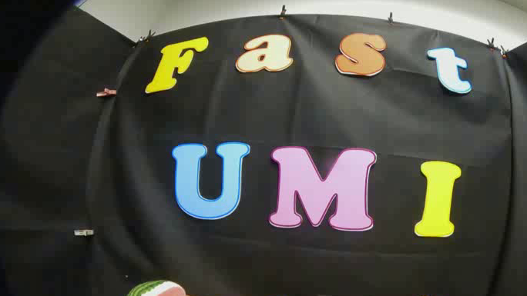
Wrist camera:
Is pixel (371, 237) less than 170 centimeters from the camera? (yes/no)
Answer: yes
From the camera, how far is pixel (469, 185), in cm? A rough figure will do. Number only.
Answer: 68
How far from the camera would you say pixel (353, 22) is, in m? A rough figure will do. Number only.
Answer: 0.98
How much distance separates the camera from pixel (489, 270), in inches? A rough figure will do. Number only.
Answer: 22
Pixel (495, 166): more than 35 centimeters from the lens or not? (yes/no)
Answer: yes
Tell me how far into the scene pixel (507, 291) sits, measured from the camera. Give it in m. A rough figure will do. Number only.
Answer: 0.46
